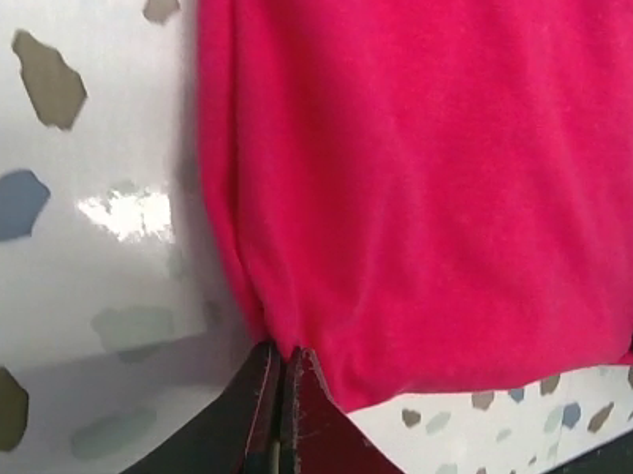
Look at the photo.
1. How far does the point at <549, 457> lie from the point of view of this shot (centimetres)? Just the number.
26.6
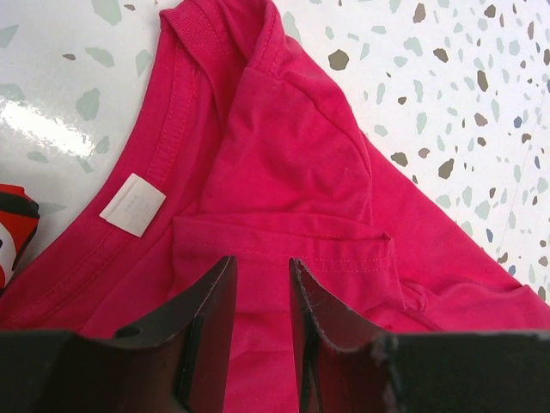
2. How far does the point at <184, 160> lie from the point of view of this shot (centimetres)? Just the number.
18.3
